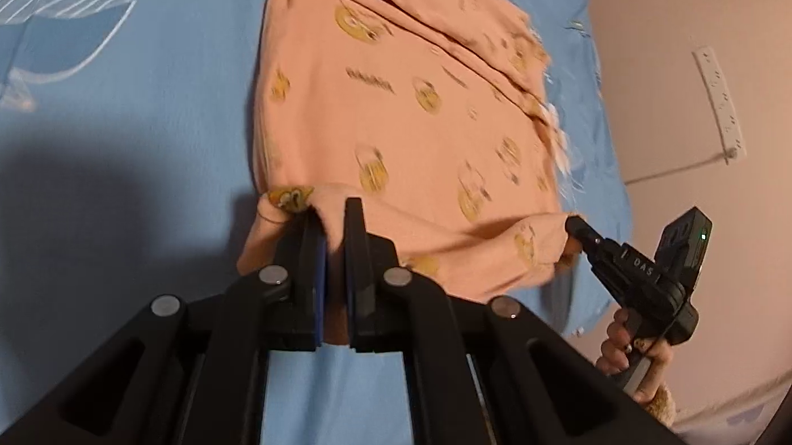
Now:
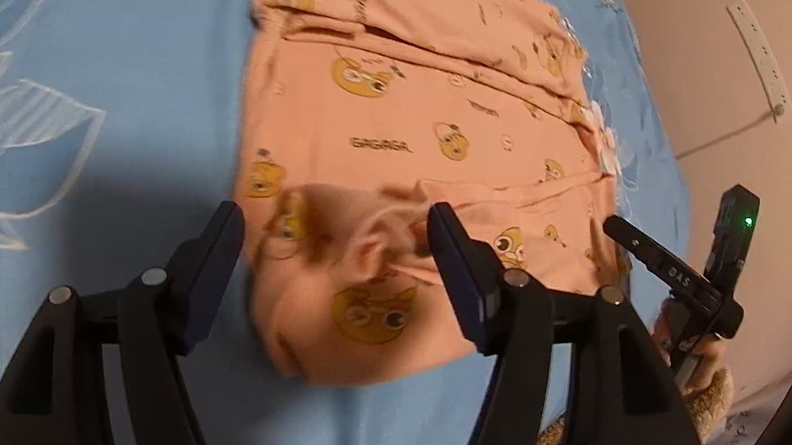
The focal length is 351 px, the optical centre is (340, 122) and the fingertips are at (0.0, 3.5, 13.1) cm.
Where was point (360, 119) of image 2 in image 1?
[355, 57]
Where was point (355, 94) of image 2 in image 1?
[352, 37]
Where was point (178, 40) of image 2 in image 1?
out of view
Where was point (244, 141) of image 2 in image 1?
[264, 49]
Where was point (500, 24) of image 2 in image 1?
[476, 15]
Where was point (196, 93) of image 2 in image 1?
[222, 4]
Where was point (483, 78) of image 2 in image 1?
[457, 53]
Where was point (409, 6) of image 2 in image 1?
out of view
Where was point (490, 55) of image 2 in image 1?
[465, 34]
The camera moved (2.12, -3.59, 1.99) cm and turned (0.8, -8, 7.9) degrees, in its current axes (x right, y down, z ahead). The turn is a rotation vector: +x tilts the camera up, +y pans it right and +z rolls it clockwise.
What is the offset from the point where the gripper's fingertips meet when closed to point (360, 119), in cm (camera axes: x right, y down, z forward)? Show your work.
Match in image 1: (355, 57)
Lens distortion: small
Without the rotation = (355, 57) rotated by (-0.8, 8, -7.9) degrees = (396, 56)
Disparity in y = 56 - 119 = -63 px
Pixels from centre = 56 - 122 = -66 px
Depth = (focal length * move down - pixels from centre * move ahead) / disparity = (351 * (-3.59) - (-66) * 1.99) / (-63) = (-1260.09 - (-131.34)) / (-63) = -1128.75 / (-63) = 17.9 cm
Right of the camera = (x - centre x) * depth / focal length = (360 - 340) * 17.9 / 351 = 1.0 cm
Down from the camera = (y - centre y) * depth / focal length = (119 - 122) * 17.9 / 351 = -0.2 cm
Offset = (right, down, depth) - fingertips = (1.0, -0.2, 17.9) - (0.0, 3.5, 13.1) = (1.0, -3.7, 4.8) cm
Would closing now pinch that exact spot? no
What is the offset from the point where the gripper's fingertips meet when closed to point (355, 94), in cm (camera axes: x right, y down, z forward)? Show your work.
Match in image 1: (352, 37)
Lens distortion: small
Without the rotation = (352, 37) rotated by (-0.8, 8, -7.9) degrees = (390, 37)
Disparity in y = 37 - 94 = -57 px
Pixels from centre = 37 - 122 = -85 px
Depth = (focal length * move down - pixels from centre * move ahead) / disparity = (351 * (-3.59) - (-85) * 1.99) / (-57) = (-1260.09 - (-169.15)) / (-57) = -1090.94 / (-57) = 19.1 cm
Right of the camera = (x - centre x) * depth / focal length = (355 - 340) * 19.1 / 351 = 0.8 cm
Down from the camera = (y - centre y) * depth / focal length = (94 - 122) * 19.1 / 351 = -1.5 cm
Offset = (right, down, depth) - fingertips = (0.8, -1.5, 19.1) - (0.0, 3.5, 13.1) = (0.8, -5.0, 6.0) cm
Would closing now pinch that exact spot? no
